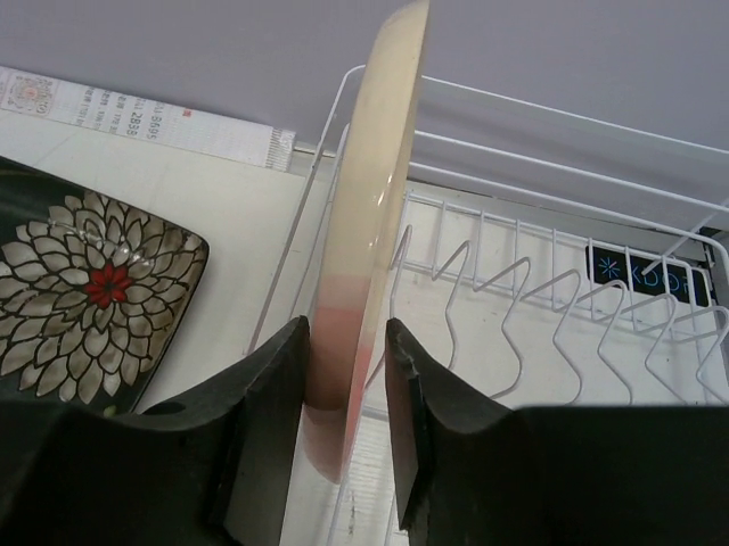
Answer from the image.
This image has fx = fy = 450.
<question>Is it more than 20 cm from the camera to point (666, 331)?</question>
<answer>yes</answer>
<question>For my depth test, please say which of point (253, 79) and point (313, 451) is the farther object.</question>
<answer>point (253, 79)</answer>
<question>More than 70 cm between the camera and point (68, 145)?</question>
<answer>no</answer>
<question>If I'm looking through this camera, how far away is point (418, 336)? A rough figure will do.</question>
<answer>31 cm</answer>
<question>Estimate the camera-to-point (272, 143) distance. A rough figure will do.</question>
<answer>37 cm</answer>
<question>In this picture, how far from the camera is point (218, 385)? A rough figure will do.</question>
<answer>9 cm</answer>
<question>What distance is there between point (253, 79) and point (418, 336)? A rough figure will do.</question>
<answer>23 cm</answer>
